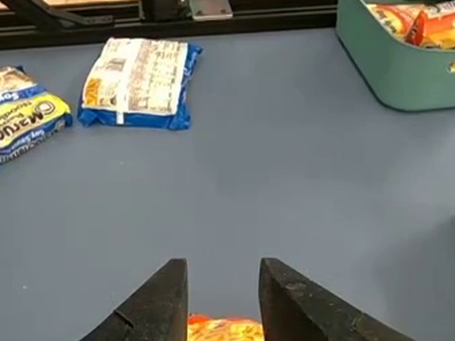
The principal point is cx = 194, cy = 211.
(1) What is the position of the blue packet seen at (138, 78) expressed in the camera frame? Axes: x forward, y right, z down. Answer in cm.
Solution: (44.5, -5.4, -13.2)
